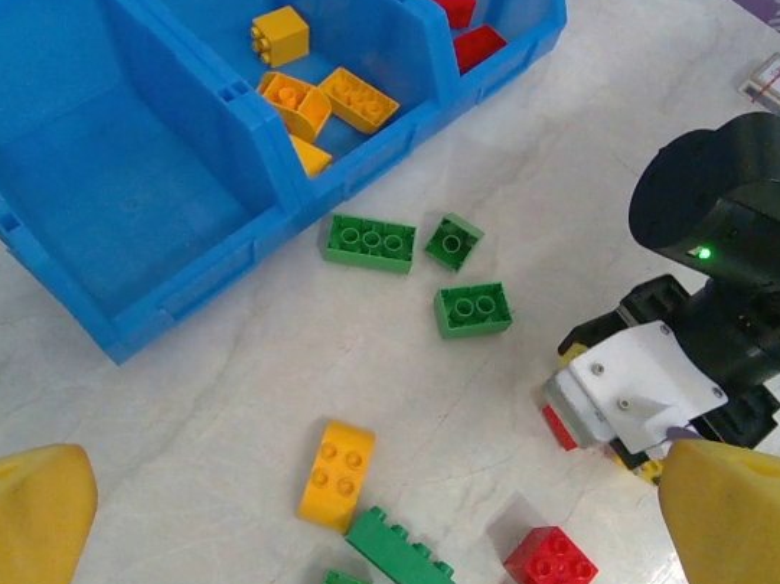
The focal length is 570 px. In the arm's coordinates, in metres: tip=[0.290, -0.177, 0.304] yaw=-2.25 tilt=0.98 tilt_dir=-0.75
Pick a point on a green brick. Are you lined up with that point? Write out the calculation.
Green brick: at (426, 578)
Going straight down, the gripper lands at: (327, 555)
Error right in the image ≈ 0.053 m
Error up in the image ≈ -0.014 m
Image right, in the arm's axes = (cos(yaw), sin(yaw)) = (cos(-2.25), sin(-2.25)) = (-0.628, -0.778)
Image up, in the arm's axes = (-sin(yaw), cos(yaw)) = (0.778, -0.628)
Move = error right × image right + error up × image up = 0.053 × (-0.628, -0.778) + (-0.014) × (0.778, -0.628) = (-0.044, -0.032) m
Goal = tip + move = (0.290, -0.177) + (-0.044, -0.032) = (0.246, -0.209) m
Distance to move = √((-0.044)² + (-0.032)²) = 0.054 m
Lined up (within 0.02 m)? 0.054 ≥ 0.02, so no
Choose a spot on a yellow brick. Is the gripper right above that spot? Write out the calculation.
Yellow brick: at (342, 460)
Going straight down, the gripper lands at: (327, 555)
Error right in the image ≈ 0.006 m
Error up in the image ≈ 0.051 m
Image right, in the arm's axes = (cos(yaw), sin(yaw)) = (cos(-2.25), sin(-2.25)) = (-0.628, -0.778)
Image up, in the arm's axes = (-sin(yaw), cos(yaw)) = (0.778, -0.628)
Move = error right × image right + error up × image up = 0.006 × (-0.628, -0.778) + 0.051 × (0.778, -0.628) = (0.036, -0.037) m
Goal = tip + move = (0.290, -0.177) + (0.036, -0.037) = (0.326, -0.214) m
Distance to move = √(0.036² + (-0.037)²) = 0.052 m
Lined up (within 0.02 m)? 0.052 ≥ 0.02, so no
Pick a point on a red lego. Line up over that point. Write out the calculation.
Red lego: at (547, 564)
Going straight down, the gripper lands at: (327, 555)
Error right in the image ≈ 0.121 m
Error up in the image ≈ -0.006 m
Image right, in the arm's axes = (cos(yaw), sin(yaw)) = (cos(-2.25), sin(-2.25)) = (-0.628, -0.778)
Image up, in the arm's axes = (-sin(yaw), cos(yaw)) = (0.778, -0.628)
Move = error right × image right + error up × image up = 0.121 × (-0.628, -0.778) + (-0.006) × (0.778, -0.628) = (-0.081, -0.090) m
Goal = tip + move = (0.290, -0.177) + (-0.081, -0.090) = (0.209, -0.267) m
Distance to move = √((-0.081)² + (-0.090)²) = 0.121 m
Lined up already (within 0.02 m)? 0.121 ≥ 0.02, so no
